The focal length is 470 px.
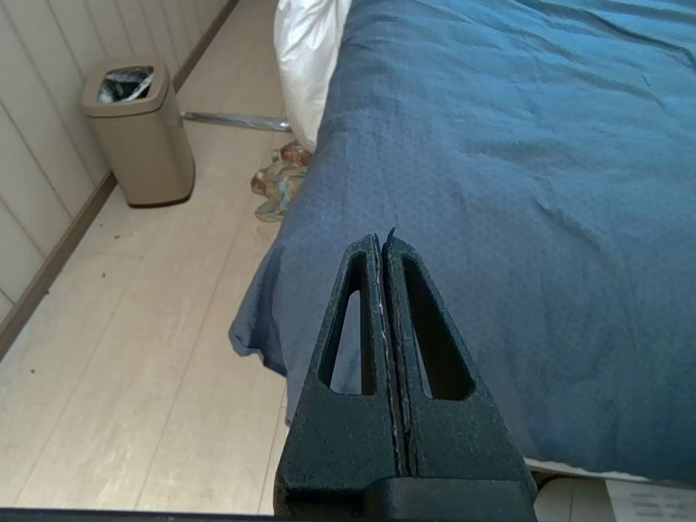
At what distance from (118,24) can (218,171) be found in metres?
0.437

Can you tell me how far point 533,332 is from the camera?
37.4cm

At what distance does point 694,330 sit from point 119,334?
100.2 cm

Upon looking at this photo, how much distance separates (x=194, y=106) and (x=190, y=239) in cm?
57.0

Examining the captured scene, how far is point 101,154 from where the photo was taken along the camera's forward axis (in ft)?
3.946

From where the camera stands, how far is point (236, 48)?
1.725m

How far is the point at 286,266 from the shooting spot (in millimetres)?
396

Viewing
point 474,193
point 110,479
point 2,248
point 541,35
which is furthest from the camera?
point 2,248

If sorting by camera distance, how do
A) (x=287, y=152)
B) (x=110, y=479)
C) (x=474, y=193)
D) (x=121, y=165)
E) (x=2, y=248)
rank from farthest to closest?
1. (x=287, y=152)
2. (x=121, y=165)
3. (x=2, y=248)
4. (x=110, y=479)
5. (x=474, y=193)

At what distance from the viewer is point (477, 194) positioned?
38.1 cm

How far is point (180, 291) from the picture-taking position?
3.526 feet

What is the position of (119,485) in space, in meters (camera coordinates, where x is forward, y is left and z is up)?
(0.823, 0.406, -0.399)

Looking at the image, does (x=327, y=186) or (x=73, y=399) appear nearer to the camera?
(x=327, y=186)

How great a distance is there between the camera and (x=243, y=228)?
1188 mm

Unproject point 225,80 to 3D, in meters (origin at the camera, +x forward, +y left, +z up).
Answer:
(1.601, 0.419, 0.615)

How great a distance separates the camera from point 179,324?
3.360 feet

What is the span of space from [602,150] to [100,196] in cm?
119.3

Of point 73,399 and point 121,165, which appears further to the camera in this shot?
point 121,165

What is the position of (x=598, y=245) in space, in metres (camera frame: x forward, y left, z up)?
(0.361, -0.189, 0.012)

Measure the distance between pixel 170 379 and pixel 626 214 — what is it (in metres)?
0.860

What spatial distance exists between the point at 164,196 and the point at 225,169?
189mm

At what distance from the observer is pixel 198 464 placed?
841 mm
